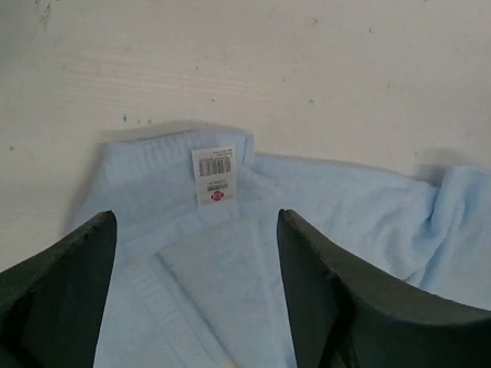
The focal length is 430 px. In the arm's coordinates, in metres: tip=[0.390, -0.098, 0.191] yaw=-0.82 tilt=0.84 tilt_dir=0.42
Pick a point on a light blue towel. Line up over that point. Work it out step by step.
Light blue towel: pixel (196, 301)
Going straight down, the gripper lands at: (126, 164)
Offset right in the picture ≈ 0.054 m
Offset up in the picture ≈ -0.112 m
Picture right, in the arm's axes = (cos(yaw), sin(yaw)) = (cos(-0.82), sin(-0.82)) = (0.682, -0.731)
Picture up, in the arm's axes = (-sin(yaw), cos(yaw)) = (0.731, 0.682)
Move = offset right × picture right + offset up × picture up = 0.054 × (0.682, -0.731) + (-0.112) × (0.731, 0.682) = (-0.045, -0.116) m
Goal = tip + move = (0.390, -0.098) + (-0.045, -0.116) = (0.345, -0.214) m
Distance to move = √((-0.045)² + (-0.116)²) = 0.124 m
Already lined up (within 0.02 m)? 0.124 ≥ 0.02, so no
